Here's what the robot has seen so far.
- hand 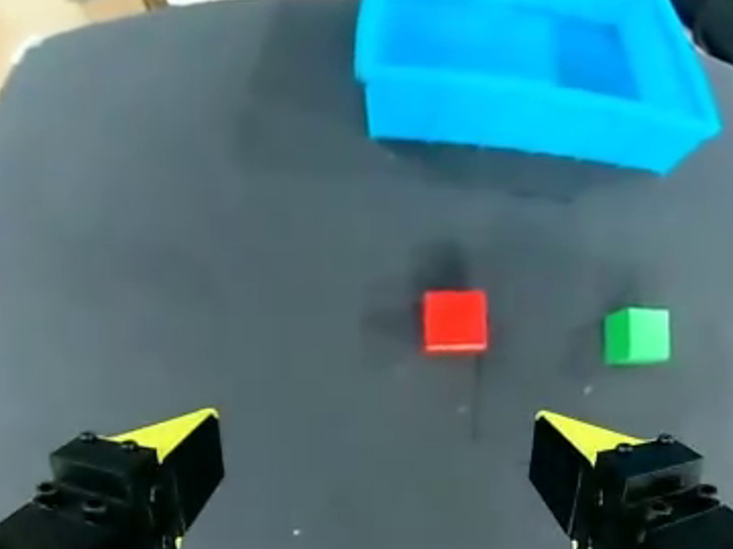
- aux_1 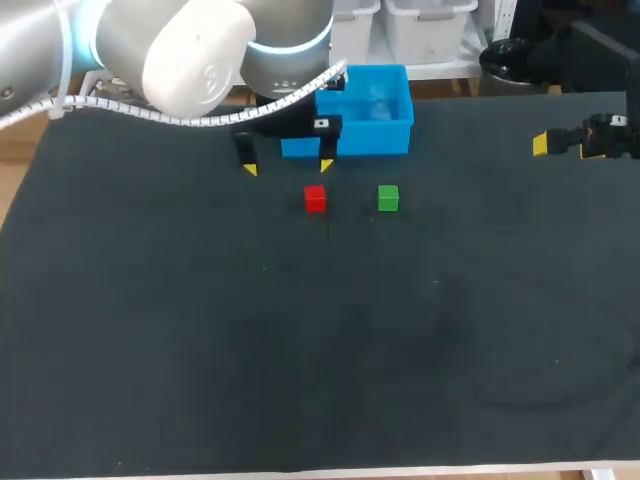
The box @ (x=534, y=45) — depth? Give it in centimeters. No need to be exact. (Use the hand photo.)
30 cm
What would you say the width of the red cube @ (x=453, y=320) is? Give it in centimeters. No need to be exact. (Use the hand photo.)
3 cm
